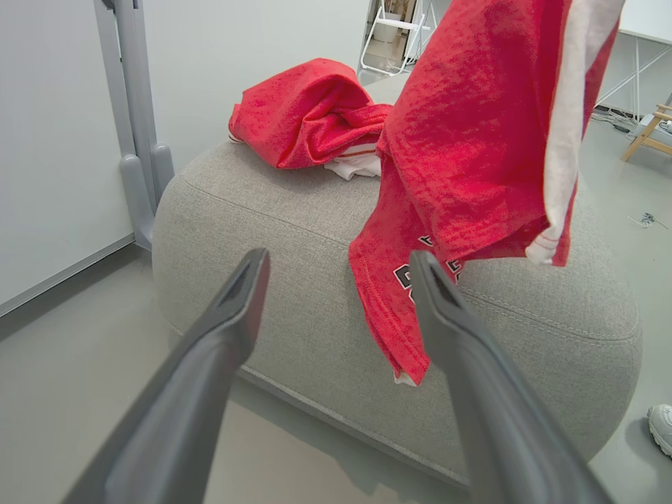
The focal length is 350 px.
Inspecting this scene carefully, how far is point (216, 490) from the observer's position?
440mm

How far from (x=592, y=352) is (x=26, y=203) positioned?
0.72m

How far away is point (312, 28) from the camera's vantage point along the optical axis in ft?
3.30

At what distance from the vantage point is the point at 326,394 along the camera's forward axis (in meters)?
0.41

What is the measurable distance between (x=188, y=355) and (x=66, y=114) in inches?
23.85

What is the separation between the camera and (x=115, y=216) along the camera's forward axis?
2.103ft

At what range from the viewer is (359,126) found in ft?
1.19

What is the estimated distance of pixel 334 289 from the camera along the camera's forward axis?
1.118 feet

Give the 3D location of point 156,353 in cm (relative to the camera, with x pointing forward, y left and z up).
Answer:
(57.7, 30.2, -17.1)

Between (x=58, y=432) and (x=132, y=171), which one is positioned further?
(x=132, y=171)

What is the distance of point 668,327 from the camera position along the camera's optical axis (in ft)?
3.03

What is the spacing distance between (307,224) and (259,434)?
33.9 cm

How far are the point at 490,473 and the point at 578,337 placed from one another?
0.31 meters

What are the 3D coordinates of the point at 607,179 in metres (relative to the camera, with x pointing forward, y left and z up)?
(2.000, -1.591, 0.428)

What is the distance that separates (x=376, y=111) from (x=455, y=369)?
324mm

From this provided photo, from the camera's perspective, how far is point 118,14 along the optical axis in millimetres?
508

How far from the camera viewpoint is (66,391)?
500mm

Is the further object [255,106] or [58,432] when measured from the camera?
[58,432]

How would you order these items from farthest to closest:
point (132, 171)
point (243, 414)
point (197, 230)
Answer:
1. point (132, 171)
2. point (243, 414)
3. point (197, 230)

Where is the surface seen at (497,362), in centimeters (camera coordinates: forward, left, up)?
(7.3, -3.4, -2.3)

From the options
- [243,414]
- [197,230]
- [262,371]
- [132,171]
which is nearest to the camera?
[197,230]

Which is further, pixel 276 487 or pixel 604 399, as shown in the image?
pixel 276 487

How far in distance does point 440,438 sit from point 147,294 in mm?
576
